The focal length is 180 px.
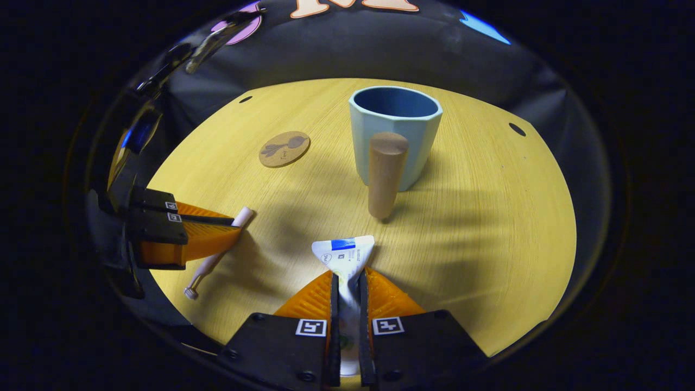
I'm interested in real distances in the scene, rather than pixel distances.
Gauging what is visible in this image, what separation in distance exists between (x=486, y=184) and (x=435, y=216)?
0.10 m

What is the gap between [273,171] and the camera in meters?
0.22

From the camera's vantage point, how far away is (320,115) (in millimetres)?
291

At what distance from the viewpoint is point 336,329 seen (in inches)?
2.56

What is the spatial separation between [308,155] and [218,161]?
7.95 inches

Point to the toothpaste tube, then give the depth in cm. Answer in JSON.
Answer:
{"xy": [345, 254], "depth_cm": 13.5}

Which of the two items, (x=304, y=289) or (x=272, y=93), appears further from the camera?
(x=272, y=93)

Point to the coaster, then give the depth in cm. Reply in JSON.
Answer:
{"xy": [284, 149], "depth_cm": 24.2}

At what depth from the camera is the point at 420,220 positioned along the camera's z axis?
6.41 inches

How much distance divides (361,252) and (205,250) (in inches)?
5.71

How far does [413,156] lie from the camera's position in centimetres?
14.0

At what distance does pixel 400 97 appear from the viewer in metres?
0.14

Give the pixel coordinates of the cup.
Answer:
(366, 136)

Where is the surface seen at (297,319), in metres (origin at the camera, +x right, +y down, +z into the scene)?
(-0.025, 0.068, 0.065)

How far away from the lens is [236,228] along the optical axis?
165 mm

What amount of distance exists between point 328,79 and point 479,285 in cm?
67.3

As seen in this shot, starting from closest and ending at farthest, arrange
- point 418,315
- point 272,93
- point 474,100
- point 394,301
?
1. point 418,315
2. point 394,301
3. point 474,100
4. point 272,93

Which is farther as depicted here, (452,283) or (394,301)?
(452,283)

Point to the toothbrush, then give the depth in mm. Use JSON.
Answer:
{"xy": [209, 266], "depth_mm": 148}

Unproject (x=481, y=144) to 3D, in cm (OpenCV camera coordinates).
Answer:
(22.4, -10.6, 21.4)

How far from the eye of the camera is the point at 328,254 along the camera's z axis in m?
0.14
